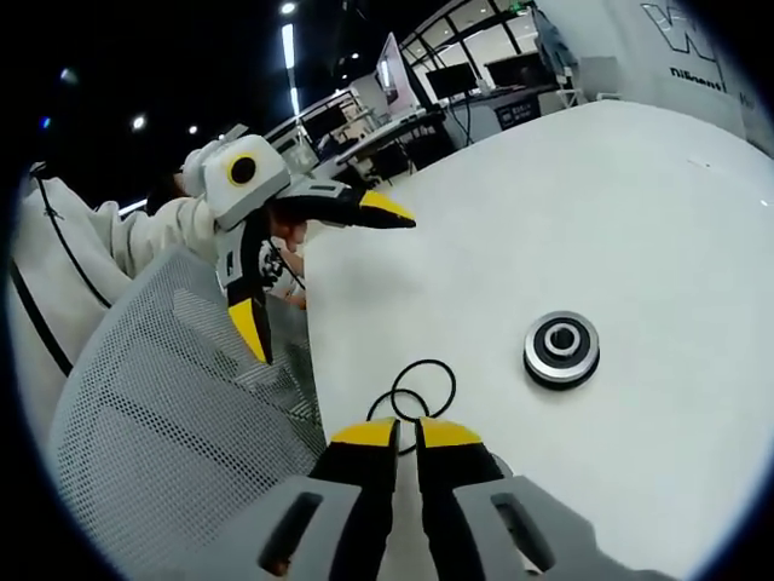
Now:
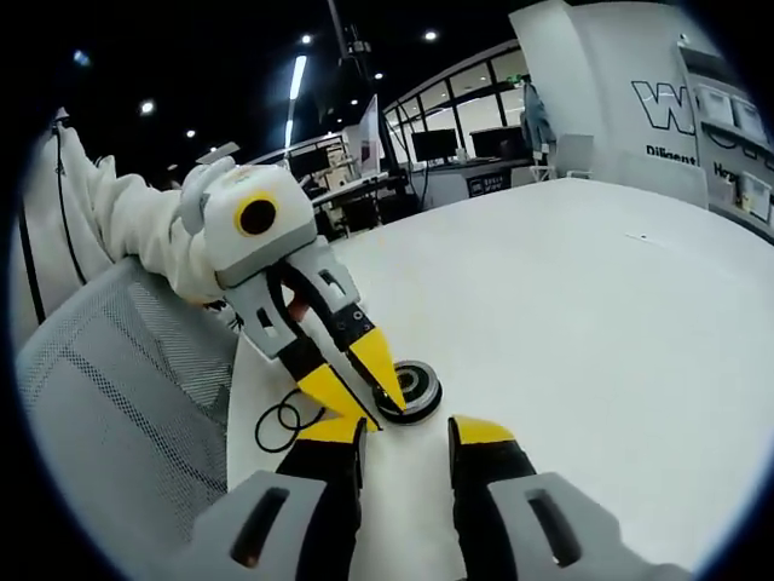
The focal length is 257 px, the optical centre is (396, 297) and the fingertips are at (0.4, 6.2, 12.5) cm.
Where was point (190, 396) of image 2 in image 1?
[255, 392]
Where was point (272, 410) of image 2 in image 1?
[384, 399]
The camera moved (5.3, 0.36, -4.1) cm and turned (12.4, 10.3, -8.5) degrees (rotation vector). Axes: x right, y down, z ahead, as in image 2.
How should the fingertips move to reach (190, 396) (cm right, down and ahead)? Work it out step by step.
In image 1: (255, 392)
Lens distortion: too large to triangulate
Depth ≈ 17.8 cm
Right of the camera ≈ -20.4 cm
Down from the camera ≈ 9.7 cm
From the fingertips = (right, down, depth) - fingertips = (-20.4, 9.7, 17.8) - (0.4, 6.2, 12.5) = (-20.8, 3.5, 5.3) cm
Would the fingertips close on that exact spot? no
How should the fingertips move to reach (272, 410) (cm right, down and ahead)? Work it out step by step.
In image 1: (384, 399)
Lens distortion: too large to triangulate
Depth ≈ 17.7 cm
Right of the camera ≈ -10.1 cm
Down from the camera ≈ 9.2 cm
From the fingertips = (right, down, depth) - fingertips = (-10.1, 9.2, 17.7) - (0.4, 6.2, 12.5) = (-10.5, 3.0, 5.2) cm
Would the fingertips close on that exact spot? no
